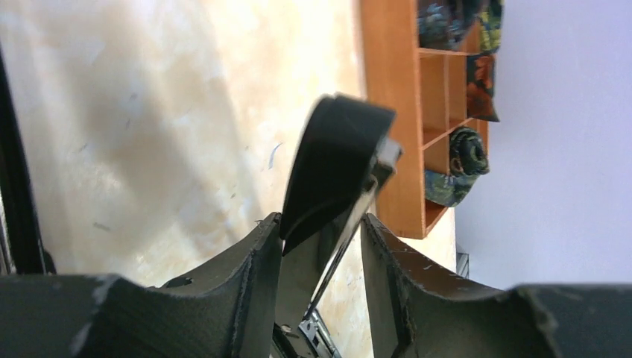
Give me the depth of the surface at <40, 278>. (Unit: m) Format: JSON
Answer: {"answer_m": 0.034}
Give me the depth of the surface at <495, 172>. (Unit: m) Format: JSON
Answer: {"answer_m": 0.593}
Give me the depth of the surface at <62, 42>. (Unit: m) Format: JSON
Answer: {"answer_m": 0.116}
